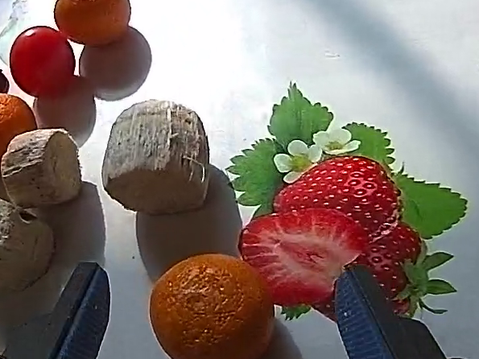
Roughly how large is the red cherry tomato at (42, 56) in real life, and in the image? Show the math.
Actual size ≈ 3.0 cm
Edge pixels: (42, 26), (42, 96)
Size in the image = 96 − 26 = 70 px
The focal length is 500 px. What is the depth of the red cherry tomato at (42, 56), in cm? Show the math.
Depth = focal length × actual size ÷ size in the image = 500 × 3.0 ÷ 70 = 21.4 cm
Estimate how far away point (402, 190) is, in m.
0.15
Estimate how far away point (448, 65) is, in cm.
17.9
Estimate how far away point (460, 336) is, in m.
0.12
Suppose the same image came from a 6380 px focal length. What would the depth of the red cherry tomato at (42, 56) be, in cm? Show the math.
Depth = focal length × actual size ÷ size in the image = 6380 × 3.0 ÷ 70 = 273.4 cm
